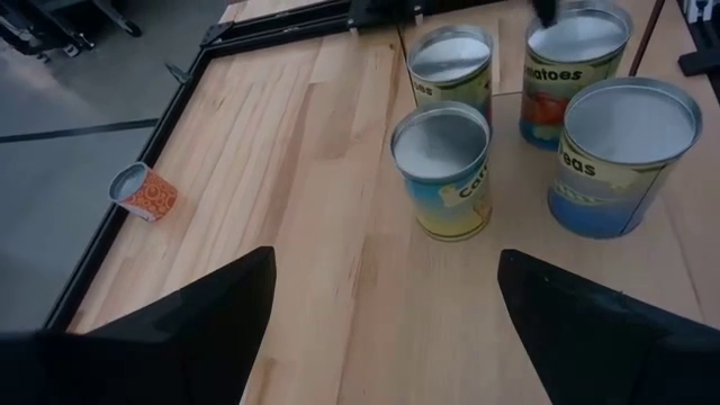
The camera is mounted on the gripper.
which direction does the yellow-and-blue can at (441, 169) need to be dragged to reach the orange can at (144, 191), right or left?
left
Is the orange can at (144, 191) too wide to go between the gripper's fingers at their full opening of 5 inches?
no
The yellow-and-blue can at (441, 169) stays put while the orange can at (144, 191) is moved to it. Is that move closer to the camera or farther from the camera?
closer
